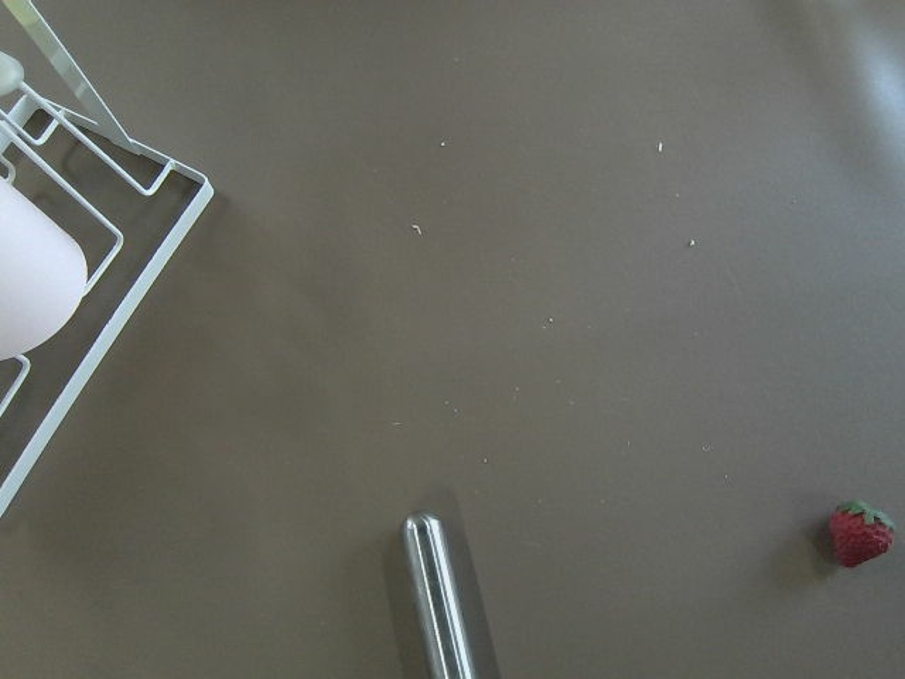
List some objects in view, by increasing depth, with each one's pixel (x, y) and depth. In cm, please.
1. white cup: [43, 269], 27.8 cm
2. silver metal rod: [436, 592], 34.6 cm
3. red strawberry: [860, 532], 35.6 cm
4. white wire dish rack: [31, 122], 41.3 cm

